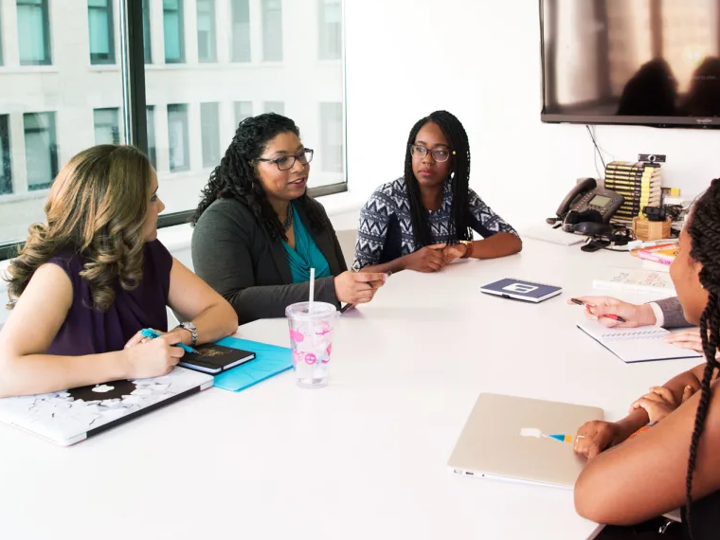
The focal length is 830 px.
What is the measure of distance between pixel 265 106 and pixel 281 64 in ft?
0.87

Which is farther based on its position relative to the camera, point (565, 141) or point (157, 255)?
point (565, 141)

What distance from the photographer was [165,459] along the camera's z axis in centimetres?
129

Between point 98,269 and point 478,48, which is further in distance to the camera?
point 478,48

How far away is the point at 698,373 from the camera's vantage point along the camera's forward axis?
58.4 inches

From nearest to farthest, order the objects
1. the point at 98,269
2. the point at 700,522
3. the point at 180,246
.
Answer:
the point at 700,522 → the point at 98,269 → the point at 180,246

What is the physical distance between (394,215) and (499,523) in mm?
1942

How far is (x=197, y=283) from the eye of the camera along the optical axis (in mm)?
2006

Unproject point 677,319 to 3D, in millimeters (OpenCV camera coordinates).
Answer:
(755, 118, 1933)

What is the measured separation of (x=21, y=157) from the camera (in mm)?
3359

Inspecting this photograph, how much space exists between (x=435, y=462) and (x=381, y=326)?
2.45 feet

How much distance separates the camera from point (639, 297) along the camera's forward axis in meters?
2.25

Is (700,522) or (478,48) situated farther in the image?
(478,48)

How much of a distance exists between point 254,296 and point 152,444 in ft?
2.92

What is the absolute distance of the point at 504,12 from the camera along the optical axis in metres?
4.01

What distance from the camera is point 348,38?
4.69 m

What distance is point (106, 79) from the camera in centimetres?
363

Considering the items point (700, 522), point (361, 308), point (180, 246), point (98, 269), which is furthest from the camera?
point (180, 246)

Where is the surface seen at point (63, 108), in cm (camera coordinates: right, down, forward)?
(-120, -66, 347)

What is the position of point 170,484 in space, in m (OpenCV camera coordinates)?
(-0.27, 0.31, 1.21)

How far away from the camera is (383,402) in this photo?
1504 mm

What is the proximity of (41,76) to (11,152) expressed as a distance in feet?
1.07

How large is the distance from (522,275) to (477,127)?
1.81 m
